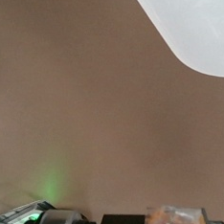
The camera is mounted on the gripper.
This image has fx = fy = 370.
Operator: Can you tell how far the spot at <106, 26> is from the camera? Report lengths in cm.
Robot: I'd say 47.6 cm.
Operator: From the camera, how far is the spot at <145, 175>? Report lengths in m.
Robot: Roughly 0.710 m.
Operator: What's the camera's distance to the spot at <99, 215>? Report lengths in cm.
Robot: It's about 82.8 cm away.
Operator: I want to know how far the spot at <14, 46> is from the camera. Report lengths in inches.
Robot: It's roughly 20.0 in from the lens.
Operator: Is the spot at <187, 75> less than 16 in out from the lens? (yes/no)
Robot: No
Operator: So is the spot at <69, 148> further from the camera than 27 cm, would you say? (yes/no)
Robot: Yes
